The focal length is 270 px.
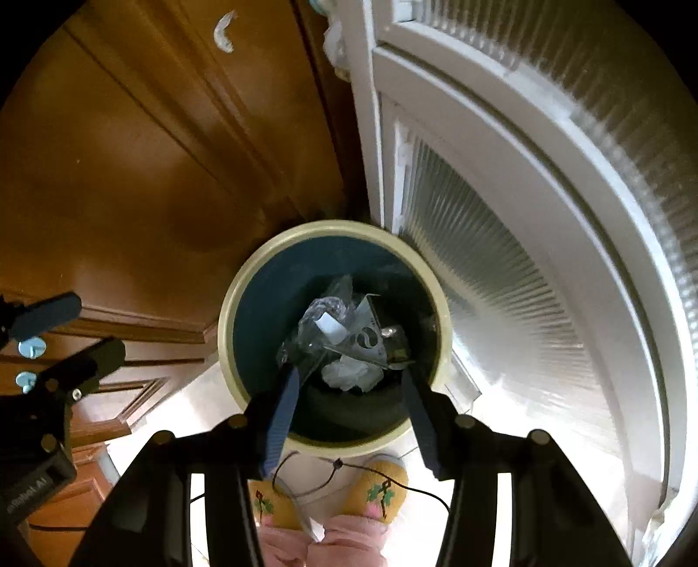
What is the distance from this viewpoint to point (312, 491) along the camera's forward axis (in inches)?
17.02

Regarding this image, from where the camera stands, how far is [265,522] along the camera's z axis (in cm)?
36.1

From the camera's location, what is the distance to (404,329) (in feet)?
1.24

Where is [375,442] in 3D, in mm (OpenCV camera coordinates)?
(23, 131, 222)

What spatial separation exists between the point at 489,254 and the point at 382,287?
240 millimetres

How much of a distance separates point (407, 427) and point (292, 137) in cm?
26.0

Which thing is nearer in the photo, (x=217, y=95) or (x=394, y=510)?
(x=217, y=95)

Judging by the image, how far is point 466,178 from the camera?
0.315ft

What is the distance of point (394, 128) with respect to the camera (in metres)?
0.11

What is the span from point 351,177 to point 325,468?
487 millimetres

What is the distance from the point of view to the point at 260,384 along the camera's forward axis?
11.49 inches

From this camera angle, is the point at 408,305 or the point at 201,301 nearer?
the point at 201,301

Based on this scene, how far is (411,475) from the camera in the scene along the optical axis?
0.42 metres

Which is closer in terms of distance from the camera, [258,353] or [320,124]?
[320,124]

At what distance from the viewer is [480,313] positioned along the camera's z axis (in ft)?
0.67

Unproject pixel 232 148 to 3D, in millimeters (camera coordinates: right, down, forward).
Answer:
(-80, -103, 149)

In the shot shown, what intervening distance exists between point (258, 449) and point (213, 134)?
0.561 ft
